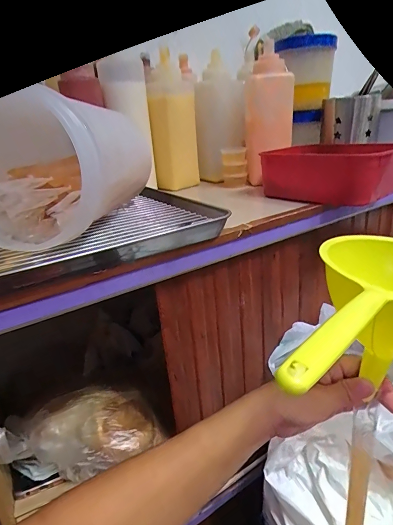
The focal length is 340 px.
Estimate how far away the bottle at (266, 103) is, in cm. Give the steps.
Edge pixels: (261, 55), (261, 184)
True span ≈ 24.4 cm
Span in the image = 184 - 55 = 129 px
Depth = focal length · true span / span in the image = 340 · 24.4 / 129 = 64.3 cm
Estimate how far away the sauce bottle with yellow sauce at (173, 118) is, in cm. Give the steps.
Edge pixels: (165, 46), (179, 190)
True span ≈ 27.8 cm
Span in the image = √((179 - 165)² + (190 - 46)²) = 145 px
Depth = focal length · true span / span in the image = 340 · 27.8 / 145 = 65.2 cm
